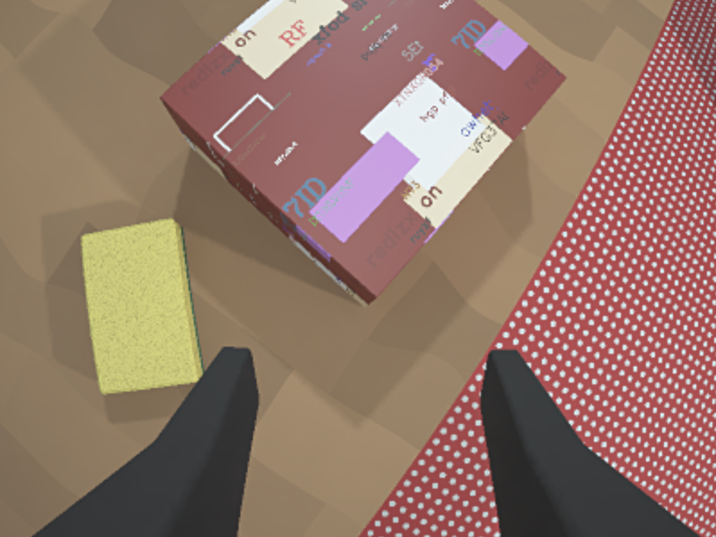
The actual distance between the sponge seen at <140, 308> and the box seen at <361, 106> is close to 0.185 m.
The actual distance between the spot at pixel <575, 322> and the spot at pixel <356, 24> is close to 1.196 m.
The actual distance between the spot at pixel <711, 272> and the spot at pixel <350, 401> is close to 1.463 m.
